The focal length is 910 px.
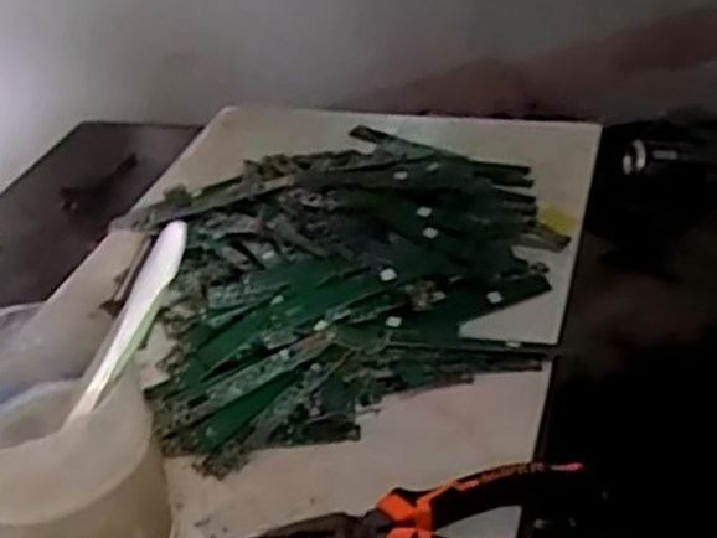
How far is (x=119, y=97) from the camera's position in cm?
131.8

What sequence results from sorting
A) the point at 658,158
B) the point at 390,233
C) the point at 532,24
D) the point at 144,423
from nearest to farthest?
the point at 144,423
the point at 390,233
the point at 658,158
the point at 532,24

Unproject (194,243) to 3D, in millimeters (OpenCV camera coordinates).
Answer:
(-99, -15, 544)

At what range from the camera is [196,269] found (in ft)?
1.707

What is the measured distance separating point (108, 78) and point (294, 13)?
285mm

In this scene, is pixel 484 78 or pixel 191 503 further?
pixel 484 78

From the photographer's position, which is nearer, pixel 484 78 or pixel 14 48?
pixel 14 48

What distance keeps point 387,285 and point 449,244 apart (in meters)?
0.050

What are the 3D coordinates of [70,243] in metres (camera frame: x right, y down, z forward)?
(-0.190, -0.017, 0.590)

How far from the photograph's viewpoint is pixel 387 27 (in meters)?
1.349

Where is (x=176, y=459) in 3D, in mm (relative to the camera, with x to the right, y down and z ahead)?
(-85, 89, 421)

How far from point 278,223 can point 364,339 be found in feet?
0.327

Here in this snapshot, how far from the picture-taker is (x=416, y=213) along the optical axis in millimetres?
514

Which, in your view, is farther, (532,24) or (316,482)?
(532,24)

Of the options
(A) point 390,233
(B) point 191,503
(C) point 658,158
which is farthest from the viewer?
(C) point 658,158

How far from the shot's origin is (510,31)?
1.319 meters

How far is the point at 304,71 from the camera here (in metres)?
1.402

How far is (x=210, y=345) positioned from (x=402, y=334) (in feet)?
0.321

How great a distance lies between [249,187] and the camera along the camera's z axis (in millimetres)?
572

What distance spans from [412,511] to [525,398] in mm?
97

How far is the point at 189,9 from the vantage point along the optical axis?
1.289 metres

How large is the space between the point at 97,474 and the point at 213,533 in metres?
0.086

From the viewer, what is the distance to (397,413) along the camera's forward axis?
1.439 ft
